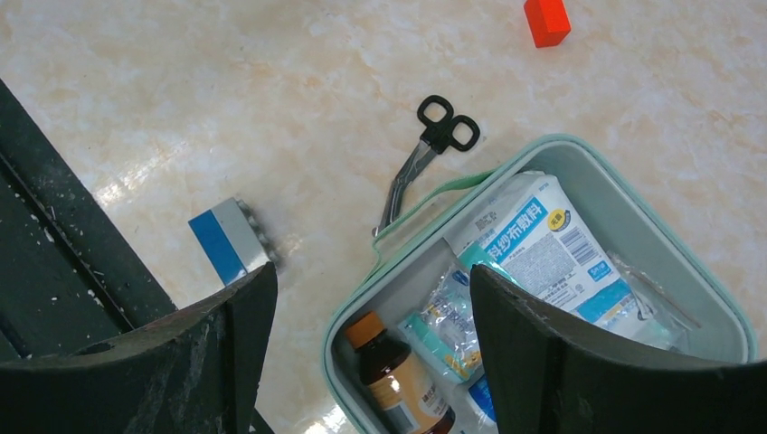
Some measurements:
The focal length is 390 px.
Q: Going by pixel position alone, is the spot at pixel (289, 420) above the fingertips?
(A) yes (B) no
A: (B) no
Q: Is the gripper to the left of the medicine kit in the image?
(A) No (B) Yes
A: (B) Yes
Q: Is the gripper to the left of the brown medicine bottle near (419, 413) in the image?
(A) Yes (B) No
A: (A) Yes
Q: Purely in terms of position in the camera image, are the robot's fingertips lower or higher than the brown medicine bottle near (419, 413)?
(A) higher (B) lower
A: (A) higher
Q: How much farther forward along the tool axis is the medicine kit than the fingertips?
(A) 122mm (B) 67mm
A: (A) 122mm
